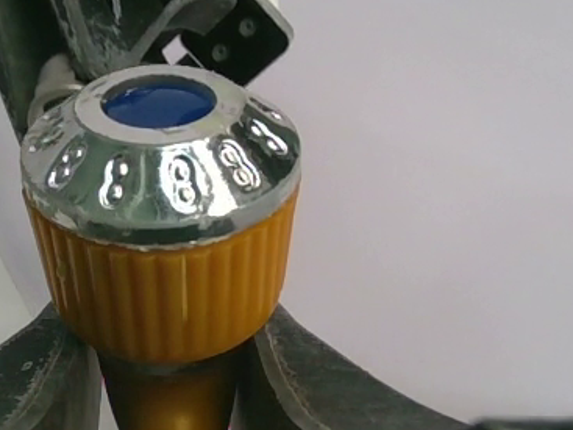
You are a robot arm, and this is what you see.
Input: Of the point at 375,387 and the point at 370,71, which has the smaller depth?
Output: point at 375,387
Input: From the camera, how far is the point at 528,144 in centimeters?
Output: 76.6
Input: How far apart, point to point, are the point at 370,71 and the point at 375,387 in centimeters?
Output: 75.4
Input: camera to the point at 244,221 distance pls
(in centimeters)
Output: 8.5
Input: Is the point at 295,43 at less than 40cm from the camera?
Output: No.
Input: Estimate the distance from the camera to the point at 398,347. (in centimeters)
Output: 76.7
Input: For this image, determine the depth of the point at 430,149. (in centimeters)
Output: 78.6
